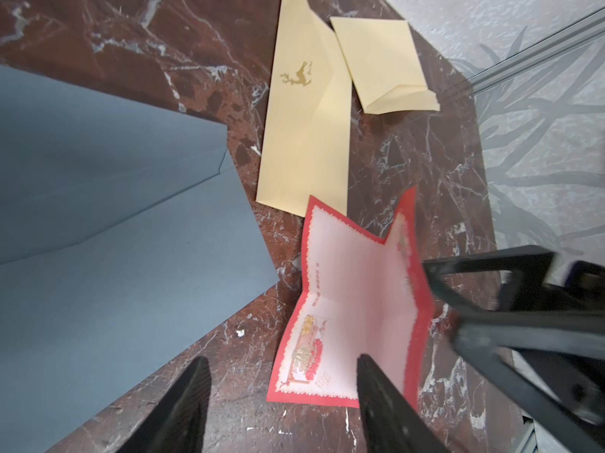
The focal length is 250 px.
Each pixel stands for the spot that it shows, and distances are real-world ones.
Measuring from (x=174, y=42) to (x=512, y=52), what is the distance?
2.428 feet

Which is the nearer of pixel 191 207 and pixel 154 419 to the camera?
pixel 154 419

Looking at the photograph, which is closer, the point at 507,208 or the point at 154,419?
the point at 154,419

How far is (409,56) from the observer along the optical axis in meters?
0.429

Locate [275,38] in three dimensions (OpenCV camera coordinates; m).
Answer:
(-0.027, -0.172, 0.246)

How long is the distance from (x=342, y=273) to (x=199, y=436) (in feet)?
0.641

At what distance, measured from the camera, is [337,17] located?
0.314 m

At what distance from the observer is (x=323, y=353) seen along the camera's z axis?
0.767ft

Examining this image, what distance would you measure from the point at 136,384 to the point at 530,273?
0.823ft

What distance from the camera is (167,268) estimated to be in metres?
0.157

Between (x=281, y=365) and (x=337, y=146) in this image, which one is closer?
(x=281, y=365)

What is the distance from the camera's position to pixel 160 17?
17.5 centimetres

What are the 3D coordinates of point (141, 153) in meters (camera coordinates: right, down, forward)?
(-0.100, -0.042, 0.150)

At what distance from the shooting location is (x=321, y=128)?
0.269m

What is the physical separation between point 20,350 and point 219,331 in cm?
10.0

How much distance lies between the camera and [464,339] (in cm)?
11.5

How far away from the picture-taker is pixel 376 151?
1.102 ft
